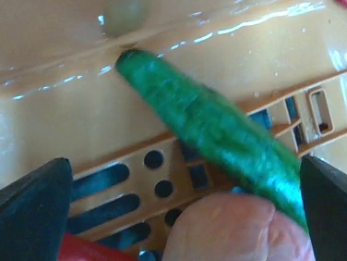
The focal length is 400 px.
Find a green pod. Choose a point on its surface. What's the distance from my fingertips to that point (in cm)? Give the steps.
Where the fingertips would meet: at (184, 168), depth ≈ 14.9 cm
Green pod: at (208, 126), depth ≈ 17.2 cm
Forward = object depth − fingertip depth = 17.2 − 14.9 = 2.3 cm
Right of the fingertips ≈ 1.0 cm
Down from the fingertips ≈ -1.5 cm
Straight-line distance = √(forward² + right² + down²) = √(2.3² + 1.0² + (-1.5)²) = 2.9 cm
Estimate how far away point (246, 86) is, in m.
0.199
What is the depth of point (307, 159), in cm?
14.1
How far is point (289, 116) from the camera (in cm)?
20.7
